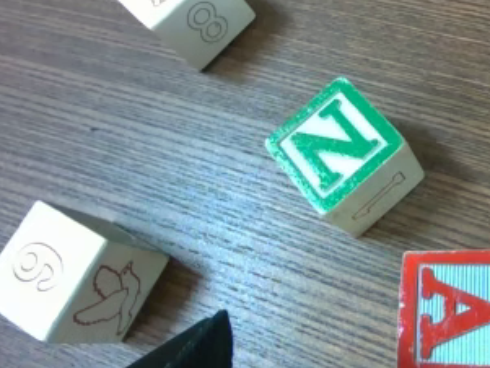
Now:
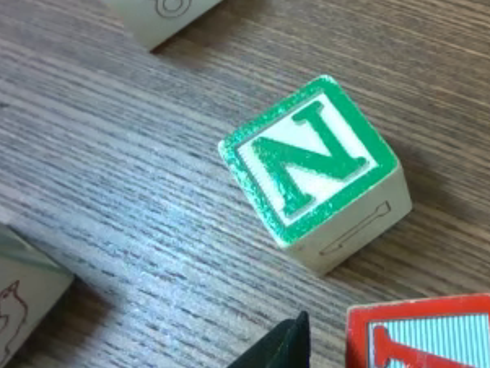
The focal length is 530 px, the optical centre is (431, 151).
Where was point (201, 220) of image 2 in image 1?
[259, 203]
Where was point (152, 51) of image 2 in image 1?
[202, 70]
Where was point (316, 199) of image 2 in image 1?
[343, 175]
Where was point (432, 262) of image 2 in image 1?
[445, 217]
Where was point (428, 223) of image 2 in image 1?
[439, 186]
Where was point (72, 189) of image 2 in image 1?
[157, 189]
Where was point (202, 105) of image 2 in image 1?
[248, 110]
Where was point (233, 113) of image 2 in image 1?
[273, 114]
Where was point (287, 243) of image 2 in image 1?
[325, 211]
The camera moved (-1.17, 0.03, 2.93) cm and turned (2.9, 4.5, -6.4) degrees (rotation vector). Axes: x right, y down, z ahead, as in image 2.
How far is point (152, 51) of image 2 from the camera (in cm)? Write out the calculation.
In image 1: (202, 70)
Lens distortion: small
Corrected for the turn = (202, 70) rotated by (-2.9, -4.5, 6.4) degrees = (162, 67)
Shift in y = 67 − 51 = 16 px
Pixels from centre = 67 − 151 = -84 px
Depth = (focal length × move down − pixels from centre × move ahead) / shift = (530 × 0.03 − (-84) × 2.93) / 16 = (15.9 − (-246.12)) / 16 = 262.02 / 16 = 16.4 cm
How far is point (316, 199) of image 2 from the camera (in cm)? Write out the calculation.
In image 1: (343, 175)
Lens distortion: small
Corrected for the turn = (343, 175) rotated by (-2.9, -4.5, 6.4) degrees = (296, 190)
Shift in x = 296 − 316 = -20 px
Pixels from centre = 296 − 431 = -135 px
Depth = (focal length × move right − pixels from centre × move ahead) / shift = (530 × (-1.17) − (-135) × 2.93) / (-20) = (-620.1 − (-395.55)) / (-20) = -224.55 / (-20) = 11.2 cm
